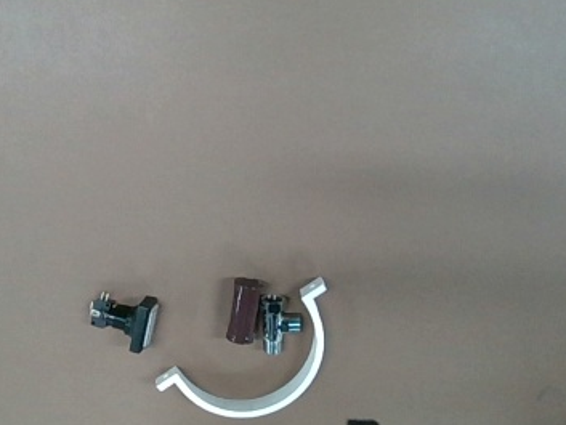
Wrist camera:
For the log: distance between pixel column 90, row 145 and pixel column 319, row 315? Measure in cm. 29 centimeters
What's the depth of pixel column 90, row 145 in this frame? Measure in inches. 23 inches
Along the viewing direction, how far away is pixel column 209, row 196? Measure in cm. 60 centimeters
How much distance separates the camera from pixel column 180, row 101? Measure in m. 0.58 meters
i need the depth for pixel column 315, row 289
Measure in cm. 62 centimeters
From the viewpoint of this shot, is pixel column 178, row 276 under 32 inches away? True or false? true
